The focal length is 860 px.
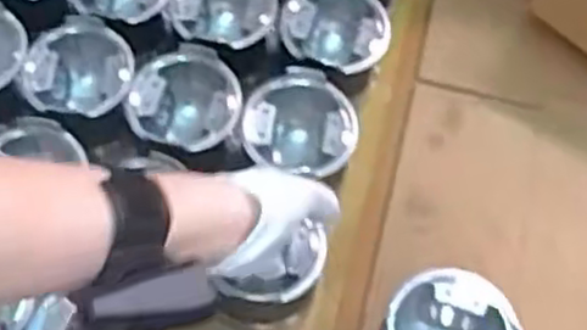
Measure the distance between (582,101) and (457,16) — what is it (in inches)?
6.02

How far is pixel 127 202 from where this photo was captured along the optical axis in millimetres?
479

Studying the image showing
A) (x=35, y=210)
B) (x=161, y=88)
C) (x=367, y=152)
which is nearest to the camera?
(x=35, y=210)

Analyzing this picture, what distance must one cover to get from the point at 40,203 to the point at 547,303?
507 mm

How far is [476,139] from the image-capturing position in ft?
2.748

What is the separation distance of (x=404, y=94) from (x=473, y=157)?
0.302 feet

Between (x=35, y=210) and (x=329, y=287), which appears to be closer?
(x=35, y=210)

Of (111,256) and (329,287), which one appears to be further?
(329,287)

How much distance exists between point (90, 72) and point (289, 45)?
0.189 meters

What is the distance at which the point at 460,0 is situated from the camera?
92.2 centimetres

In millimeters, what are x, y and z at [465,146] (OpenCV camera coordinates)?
(164, -18, 835)

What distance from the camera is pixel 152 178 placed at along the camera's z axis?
1.615 ft

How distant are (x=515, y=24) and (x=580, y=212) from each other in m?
0.198

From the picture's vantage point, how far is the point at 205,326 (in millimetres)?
756

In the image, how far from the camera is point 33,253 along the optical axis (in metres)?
0.432

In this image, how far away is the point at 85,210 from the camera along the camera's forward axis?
0.450m

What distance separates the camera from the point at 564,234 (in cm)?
80.8

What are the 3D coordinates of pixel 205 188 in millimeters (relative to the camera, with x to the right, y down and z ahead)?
(-53, 14, 518)

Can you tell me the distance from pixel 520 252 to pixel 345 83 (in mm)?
223

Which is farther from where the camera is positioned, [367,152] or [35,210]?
[367,152]

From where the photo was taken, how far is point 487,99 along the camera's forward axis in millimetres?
853

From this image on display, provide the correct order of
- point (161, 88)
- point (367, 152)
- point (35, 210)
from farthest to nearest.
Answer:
point (367, 152)
point (161, 88)
point (35, 210)

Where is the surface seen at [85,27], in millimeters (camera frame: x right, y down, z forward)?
(-188, -125, 769)
